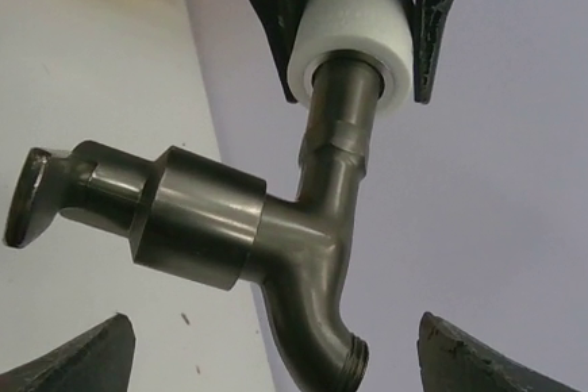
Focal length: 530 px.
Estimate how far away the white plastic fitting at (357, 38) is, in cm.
15.5
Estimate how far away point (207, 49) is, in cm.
69.2
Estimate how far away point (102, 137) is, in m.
0.443
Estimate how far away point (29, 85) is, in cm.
37.0
